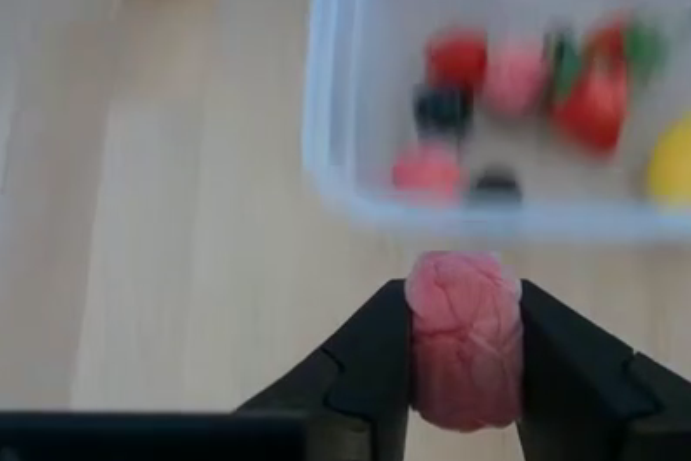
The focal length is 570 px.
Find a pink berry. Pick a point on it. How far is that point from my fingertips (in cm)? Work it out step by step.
Where the fingertips would meet: at (461, 305), depth ~ 11.0 cm
Pink berry: at (465, 340), depth ~ 9.0 cm
Ahead = object depth - fingertip depth = 9.0 - 11.0 = -2.0 cm
Right of the fingertips ~ -0.1 cm
Down from the fingertips ~ 0.2 cm
Distance = sqrt(ahead**2 + right**2 + down**2) = sqrt((-2.0)**2 + (-0.1)**2 + 0.2**2) = 2.0 cm
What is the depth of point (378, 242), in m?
0.238
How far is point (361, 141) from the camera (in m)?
0.250
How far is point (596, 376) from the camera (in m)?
0.068
